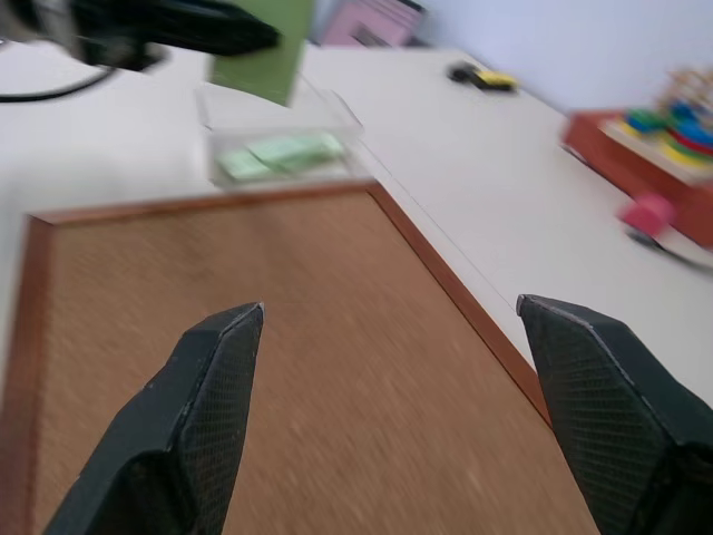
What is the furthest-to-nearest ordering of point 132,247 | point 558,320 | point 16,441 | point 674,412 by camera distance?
point 132,247 > point 16,441 > point 558,320 > point 674,412

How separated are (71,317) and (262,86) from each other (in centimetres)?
18.0

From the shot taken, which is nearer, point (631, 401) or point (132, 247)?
point (631, 401)

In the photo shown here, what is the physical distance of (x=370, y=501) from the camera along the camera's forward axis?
0.209 meters

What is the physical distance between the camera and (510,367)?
0.925 feet

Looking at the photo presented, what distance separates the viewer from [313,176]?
0.429 m

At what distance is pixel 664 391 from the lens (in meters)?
0.063

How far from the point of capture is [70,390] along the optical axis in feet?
0.737

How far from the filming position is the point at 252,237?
0.339 metres

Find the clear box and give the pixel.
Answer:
(279, 139)

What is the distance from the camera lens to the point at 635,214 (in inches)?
18.31

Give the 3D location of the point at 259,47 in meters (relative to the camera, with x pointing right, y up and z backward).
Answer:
(-0.053, 0.127, -0.251)

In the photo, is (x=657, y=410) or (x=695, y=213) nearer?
(x=657, y=410)

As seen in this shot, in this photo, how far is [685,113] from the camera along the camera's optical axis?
0.491 meters

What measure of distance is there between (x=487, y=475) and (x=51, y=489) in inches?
8.09

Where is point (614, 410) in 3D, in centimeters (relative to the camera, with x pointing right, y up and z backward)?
(4.0, -2.2, -6.7)

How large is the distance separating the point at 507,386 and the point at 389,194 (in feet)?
0.694

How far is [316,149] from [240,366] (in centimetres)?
39.7
